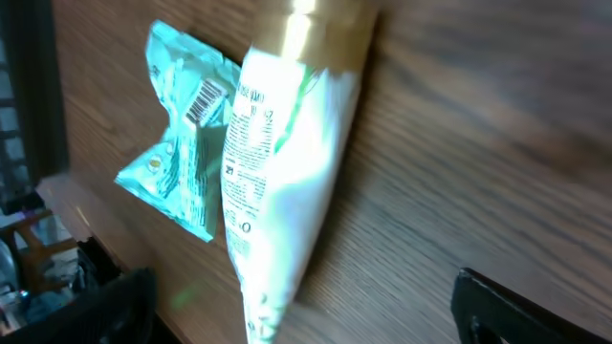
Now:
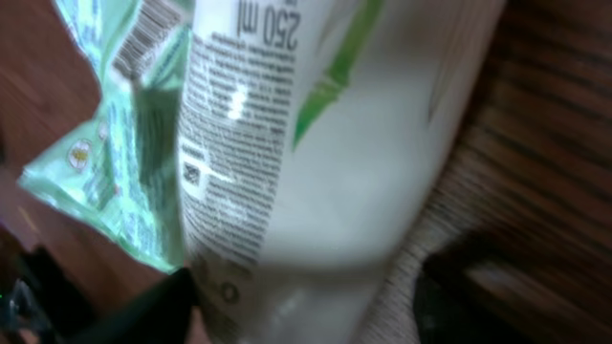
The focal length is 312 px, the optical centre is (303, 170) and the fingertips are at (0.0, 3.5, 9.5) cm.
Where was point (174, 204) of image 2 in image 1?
[215, 189]
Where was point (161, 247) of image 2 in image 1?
[203, 220]
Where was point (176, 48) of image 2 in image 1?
[219, 107]
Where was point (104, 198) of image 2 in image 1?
[169, 190]
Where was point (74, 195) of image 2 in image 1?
[149, 189]
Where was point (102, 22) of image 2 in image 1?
[179, 93]
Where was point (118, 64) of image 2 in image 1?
[188, 115]
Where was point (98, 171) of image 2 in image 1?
[167, 173]
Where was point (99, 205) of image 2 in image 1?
[165, 195]
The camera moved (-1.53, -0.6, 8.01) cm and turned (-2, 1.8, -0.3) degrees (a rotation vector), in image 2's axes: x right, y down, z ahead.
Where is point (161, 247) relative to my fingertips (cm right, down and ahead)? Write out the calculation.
Same point in image 1: (203, 220)
Lens distortion: small
Without the rotation = (203, 220) rotated by (2, -1.8, 0.3) degrees = (192, 209)
Parallax in y = 209 - 247 = -38 px
Pixels from centre = 209 - 170 = 39 px
Depth = (focal length · move down - pixels from centre · move ahead) / parallax = (312 · (-0.6) - 39 · 8.01) / (-38) = (-187.2 - 312.39) / (-38) = -499.59 / (-38) = 13.1 cm
Right of the camera = (x - centre x) · depth / focal length = (161 - 303) · 13.1 / 312 = -6.0 cm
Down from the camera = (y - centre y) · depth / focal length = (247 - 170) · 13.1 / 312 = 3.2 cm
Offset = (right, down, depth) - fingertips = (-6.0, 3.2, 13.1) - (0.0, 3.5, 9.5) = (-6.0, -0.3, 3.6) cm
Between the fingers? no
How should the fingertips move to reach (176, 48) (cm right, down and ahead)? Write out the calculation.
Same point in image 1: (219, 107)
Lens distortion: small
Without the rotation = (219, 107) rotated by (2, -1.8, 0.3) degrees = (208, 94)
Parallax in y = 94 - 48 = 46 px
Pixels from centre = 94 - 170 = -76 px
Depth = (focal length · move down - pixels from centre · move ahead) / parallax = (312 · (-0.6) - (-76) · 8.01) / 46 = (-187.2 - (-608.76)) / 46 = 421.56 / 46 = 9.2 cm
Right of the camera = (x - centre x) · depth / focal length = (176 - 303) · 9.2 / 312 = -3.7 cm
Down from the camera = (y - centre y) · depth / focal length = (48 - 170) · 9.2 / 312 = -3.6 cm
Offset = (right, down, depth) - fingertips = (-3.7, -3.6, 9.2) - (0.0, 3.5, 9.5) = (-3.7, -7.1, -0.3) cm
Between the fingers? no
